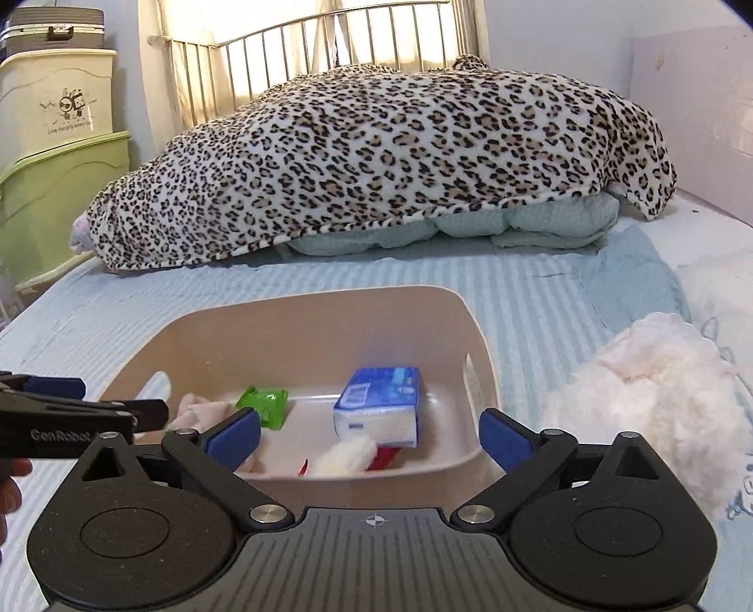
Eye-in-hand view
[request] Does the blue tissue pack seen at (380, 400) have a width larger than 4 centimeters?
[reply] Yes
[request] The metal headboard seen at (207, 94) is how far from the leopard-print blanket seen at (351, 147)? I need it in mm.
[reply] 1639 millimeters
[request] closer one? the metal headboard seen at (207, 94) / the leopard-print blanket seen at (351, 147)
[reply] The leopard-print blanket
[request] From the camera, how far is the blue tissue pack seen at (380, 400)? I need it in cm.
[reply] 27.5 centimeters
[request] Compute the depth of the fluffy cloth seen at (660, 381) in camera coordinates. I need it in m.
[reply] 0.175 meters
